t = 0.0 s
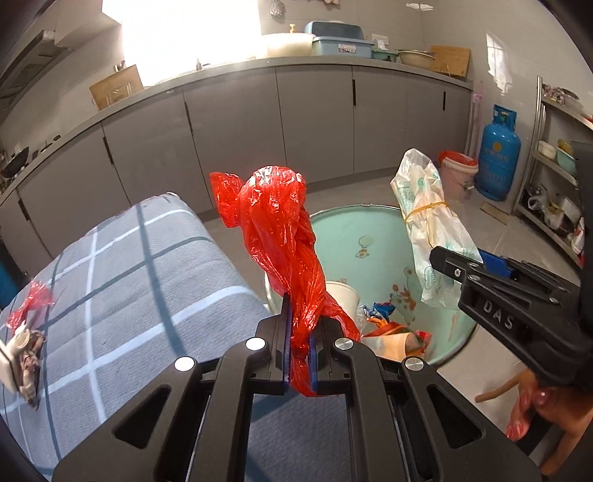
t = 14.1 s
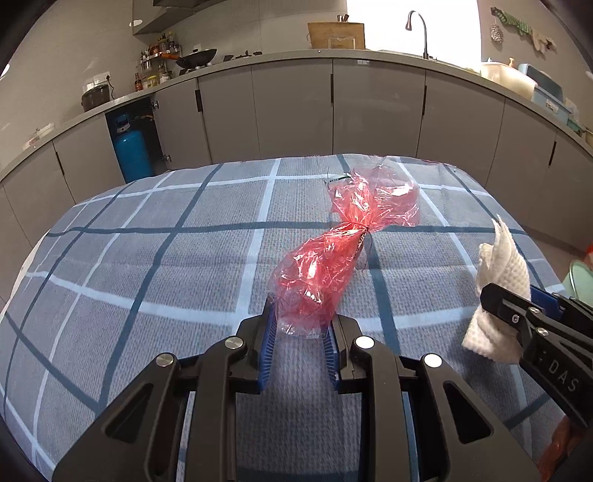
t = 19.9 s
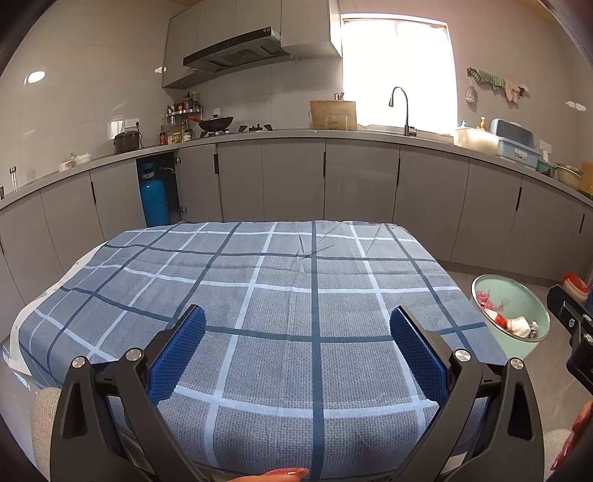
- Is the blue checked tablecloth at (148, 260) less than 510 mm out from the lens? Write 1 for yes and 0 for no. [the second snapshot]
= 1
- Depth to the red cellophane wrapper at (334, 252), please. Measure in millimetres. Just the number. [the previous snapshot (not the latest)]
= 108
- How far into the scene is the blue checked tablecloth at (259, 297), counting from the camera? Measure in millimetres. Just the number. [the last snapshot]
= 352
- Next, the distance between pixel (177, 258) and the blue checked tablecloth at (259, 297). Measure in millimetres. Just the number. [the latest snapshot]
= 243
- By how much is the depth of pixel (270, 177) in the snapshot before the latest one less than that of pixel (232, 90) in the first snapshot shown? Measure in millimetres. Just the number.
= 511
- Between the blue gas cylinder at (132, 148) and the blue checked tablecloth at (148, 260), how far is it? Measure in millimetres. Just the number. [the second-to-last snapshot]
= 1595
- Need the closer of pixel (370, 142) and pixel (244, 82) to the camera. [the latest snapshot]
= pixel (370, 142)
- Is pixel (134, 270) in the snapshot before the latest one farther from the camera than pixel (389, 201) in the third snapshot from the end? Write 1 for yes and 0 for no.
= 0
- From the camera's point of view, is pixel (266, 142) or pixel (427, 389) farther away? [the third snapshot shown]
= pixel (266, 142)
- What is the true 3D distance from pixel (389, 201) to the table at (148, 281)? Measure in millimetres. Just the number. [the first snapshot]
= 1241
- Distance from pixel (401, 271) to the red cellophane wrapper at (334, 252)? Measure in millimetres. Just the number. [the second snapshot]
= 105
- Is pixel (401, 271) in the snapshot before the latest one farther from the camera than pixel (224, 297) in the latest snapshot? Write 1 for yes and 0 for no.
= 0
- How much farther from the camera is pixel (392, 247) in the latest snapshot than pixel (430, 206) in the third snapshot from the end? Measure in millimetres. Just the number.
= 343
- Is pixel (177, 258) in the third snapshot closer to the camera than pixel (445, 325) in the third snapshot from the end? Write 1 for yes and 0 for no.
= 0
